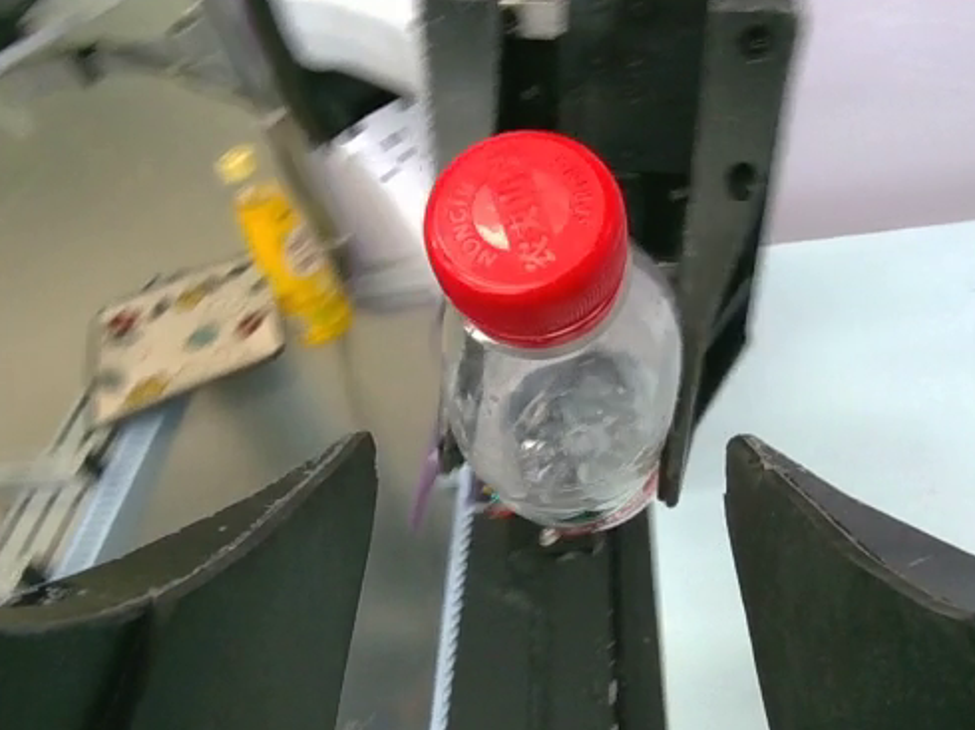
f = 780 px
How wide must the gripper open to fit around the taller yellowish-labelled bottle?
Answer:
Roughly 6.2 centimetres
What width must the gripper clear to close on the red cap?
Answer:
Roughly 2.9 centimetres
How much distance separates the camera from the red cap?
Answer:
Roughly 11.4 centimetres
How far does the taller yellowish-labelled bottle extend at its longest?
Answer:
Roughly 22.0 centimetres
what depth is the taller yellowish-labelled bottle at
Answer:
Roughly 75.7 centimetres
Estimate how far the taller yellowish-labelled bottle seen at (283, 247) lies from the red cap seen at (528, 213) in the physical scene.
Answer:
Roughly 70.0 centimetres
